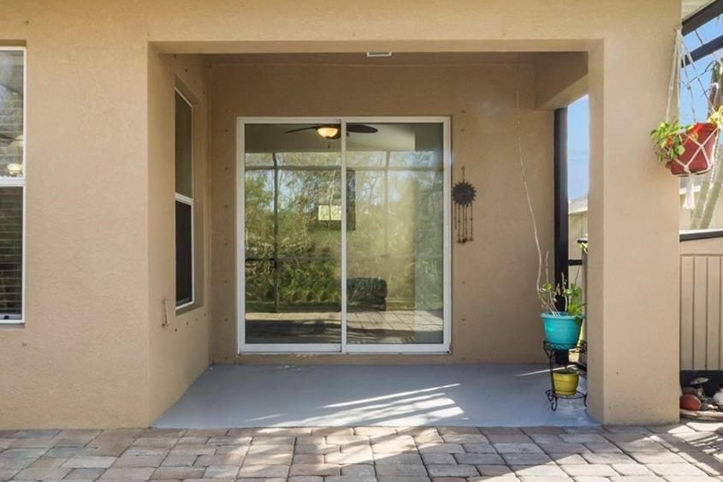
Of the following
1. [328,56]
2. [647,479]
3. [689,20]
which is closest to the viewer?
[647,479]

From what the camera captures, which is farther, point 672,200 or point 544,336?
point 544,336

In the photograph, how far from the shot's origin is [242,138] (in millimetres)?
6317

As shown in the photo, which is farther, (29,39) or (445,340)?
(445,340)

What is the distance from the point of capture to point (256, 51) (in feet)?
14.7

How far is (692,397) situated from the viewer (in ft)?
15.0

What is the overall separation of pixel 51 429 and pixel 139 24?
2530 millimetres

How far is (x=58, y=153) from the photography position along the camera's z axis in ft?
13.5

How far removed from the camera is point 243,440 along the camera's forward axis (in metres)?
3.85

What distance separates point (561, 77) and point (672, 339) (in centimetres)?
241

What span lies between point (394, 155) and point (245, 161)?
54.8 inches

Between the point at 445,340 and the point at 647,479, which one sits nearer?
the point at 647,479

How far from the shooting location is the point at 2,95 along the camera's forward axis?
419 cm

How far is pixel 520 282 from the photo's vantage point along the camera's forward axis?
6.31 meters

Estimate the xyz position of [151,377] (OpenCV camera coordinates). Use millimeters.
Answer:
(-1312, 847, 4157)

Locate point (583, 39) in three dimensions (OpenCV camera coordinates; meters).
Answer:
(1.35, -1.23, 4.32)

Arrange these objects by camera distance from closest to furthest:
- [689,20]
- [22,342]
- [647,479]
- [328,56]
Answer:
[647,479] < [22,342] < [689,20] < [328,56]

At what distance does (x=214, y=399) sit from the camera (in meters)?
4.81

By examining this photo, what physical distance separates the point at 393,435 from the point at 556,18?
8.86 ft

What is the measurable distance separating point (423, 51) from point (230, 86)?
240 centimetres

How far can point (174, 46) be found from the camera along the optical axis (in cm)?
432

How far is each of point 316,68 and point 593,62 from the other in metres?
2.67

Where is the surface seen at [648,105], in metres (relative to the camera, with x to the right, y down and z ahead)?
(1.74, -0.82, 4.28)
